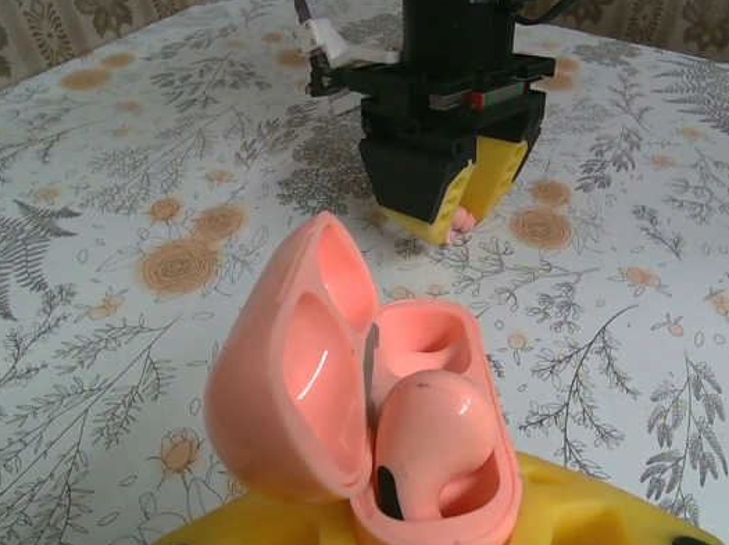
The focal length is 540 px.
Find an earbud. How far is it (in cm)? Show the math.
Location: (436, 429)
Endpoints: (375, 445), (493, 445)
Span in the image = 493 − 375 = 118 px
Physical span ≈ 1.5 cm
Distance = focal length × physical span / span in the image = 540 × 1.5 / 118 = 6.9 cm
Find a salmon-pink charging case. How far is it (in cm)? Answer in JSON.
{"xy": [310, 362], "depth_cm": 6.8}
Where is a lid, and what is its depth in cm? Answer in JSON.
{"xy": [285, 397], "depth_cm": 5.9}
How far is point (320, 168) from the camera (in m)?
0.383
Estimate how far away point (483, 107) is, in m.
0.256
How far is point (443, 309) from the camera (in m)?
0.101
